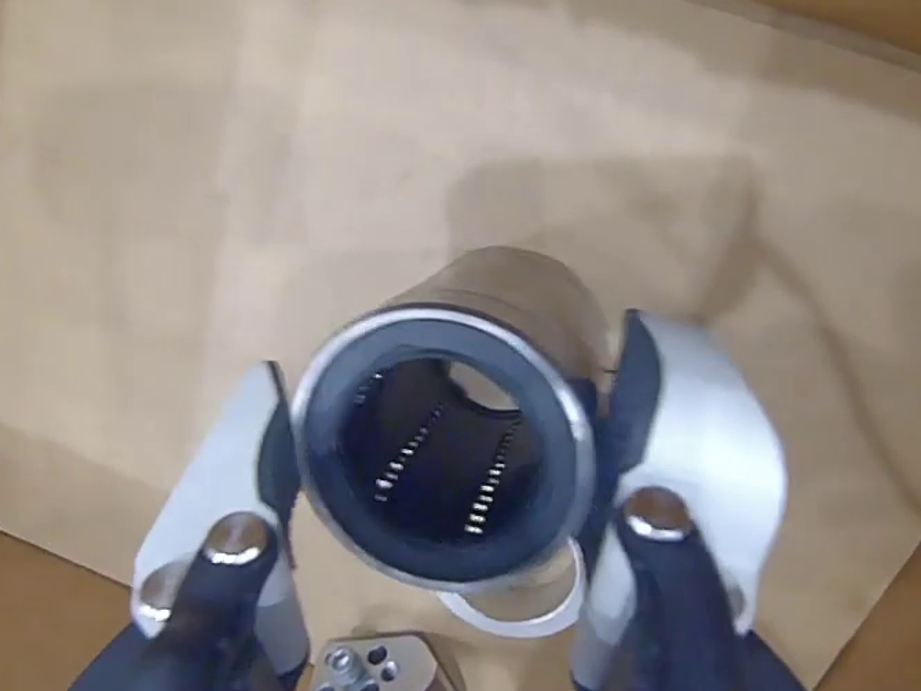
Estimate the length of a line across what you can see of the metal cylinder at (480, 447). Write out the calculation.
True size ≈ 4.9 cm
Endpoints: (392, 301), (548, 558)
Apparent size = sqrt((548 - 392)^2 + (558 - 301)^2) = 301 px
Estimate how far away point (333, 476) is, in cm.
11.1
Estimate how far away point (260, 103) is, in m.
0.17
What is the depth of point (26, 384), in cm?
21.4
